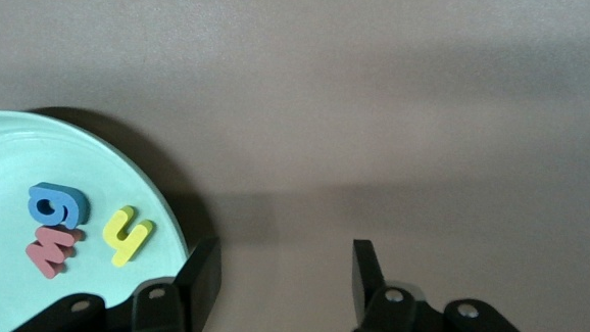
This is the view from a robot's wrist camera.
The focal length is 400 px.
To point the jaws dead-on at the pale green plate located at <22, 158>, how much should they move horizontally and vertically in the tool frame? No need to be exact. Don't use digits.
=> left: seventeen centimetres; up: three centimetres
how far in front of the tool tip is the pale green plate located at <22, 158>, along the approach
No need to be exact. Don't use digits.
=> eight centimetres
